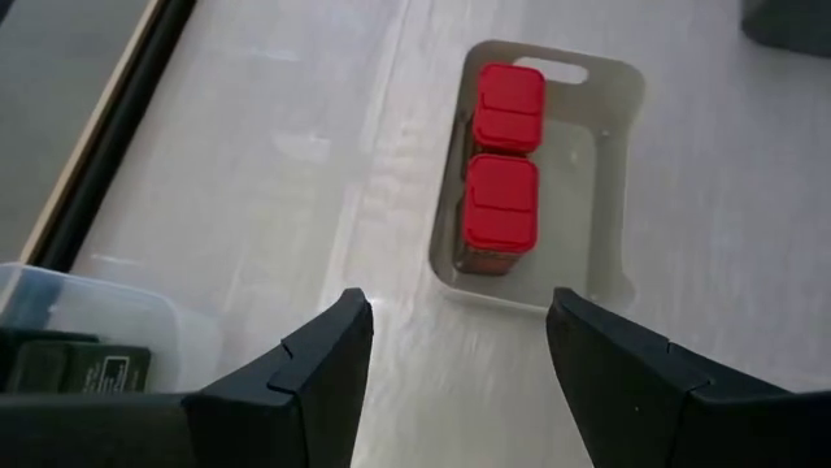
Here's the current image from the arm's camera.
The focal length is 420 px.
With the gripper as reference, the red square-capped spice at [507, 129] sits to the right.
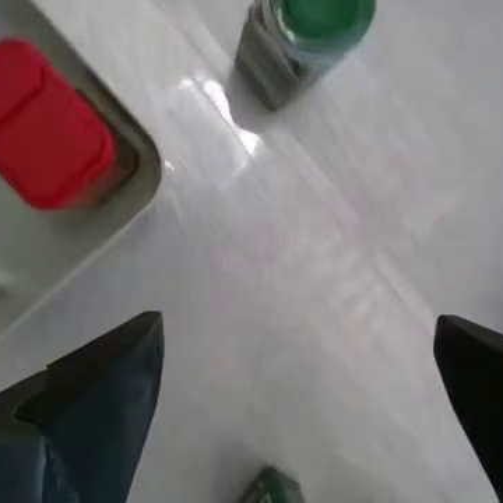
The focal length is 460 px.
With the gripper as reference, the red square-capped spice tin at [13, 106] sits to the left.
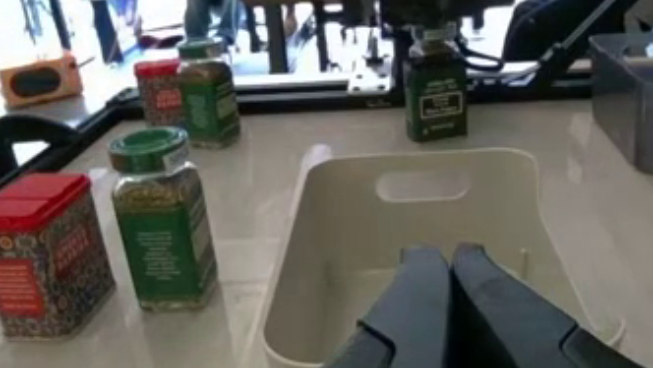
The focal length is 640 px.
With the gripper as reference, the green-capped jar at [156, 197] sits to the left.
